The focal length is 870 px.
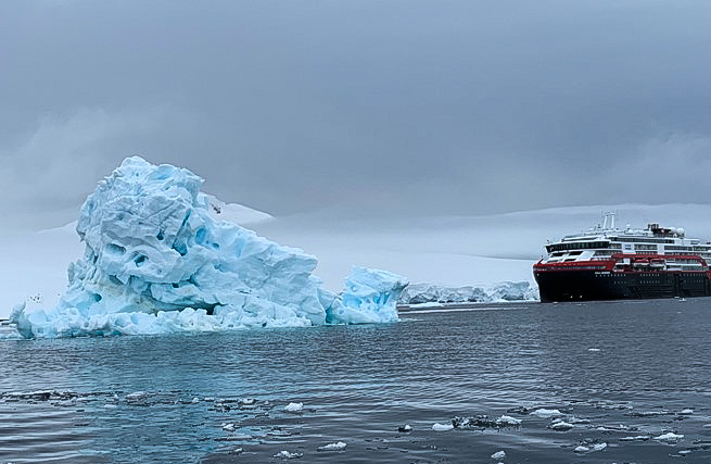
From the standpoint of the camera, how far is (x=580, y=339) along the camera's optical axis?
3670 centimetres

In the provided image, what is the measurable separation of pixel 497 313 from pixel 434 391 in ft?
181

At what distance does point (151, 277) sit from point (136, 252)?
1.62 metres

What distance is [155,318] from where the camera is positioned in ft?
142

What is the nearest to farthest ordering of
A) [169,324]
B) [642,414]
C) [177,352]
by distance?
[642,414], [177,352], [169,324]

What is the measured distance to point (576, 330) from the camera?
43121 millimetres

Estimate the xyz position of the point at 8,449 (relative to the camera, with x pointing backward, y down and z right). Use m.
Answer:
(-14.14, 3.50, -5.59)

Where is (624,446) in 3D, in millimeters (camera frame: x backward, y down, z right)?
(-12926, 3186, 4010)

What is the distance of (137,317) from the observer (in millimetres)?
42999

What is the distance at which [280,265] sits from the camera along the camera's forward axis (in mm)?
44867

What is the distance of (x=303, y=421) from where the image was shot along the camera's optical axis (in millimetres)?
16221

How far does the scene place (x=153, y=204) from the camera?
41.9m

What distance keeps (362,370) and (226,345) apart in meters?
12.2

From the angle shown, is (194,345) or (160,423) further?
(194,345)

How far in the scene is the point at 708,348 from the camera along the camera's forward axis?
2967 cm

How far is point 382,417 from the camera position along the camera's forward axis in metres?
16.5

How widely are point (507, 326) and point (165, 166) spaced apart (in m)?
21.1

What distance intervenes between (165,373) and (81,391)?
164 inches

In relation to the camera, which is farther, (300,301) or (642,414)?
(300,301)

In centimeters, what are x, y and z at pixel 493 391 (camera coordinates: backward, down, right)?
(-1980, 363, 314)

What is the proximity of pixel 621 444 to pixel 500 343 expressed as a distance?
74.2 ft

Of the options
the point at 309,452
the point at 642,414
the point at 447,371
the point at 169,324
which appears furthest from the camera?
the point at 169,324

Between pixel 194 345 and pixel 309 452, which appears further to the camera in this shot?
pixel 194 345
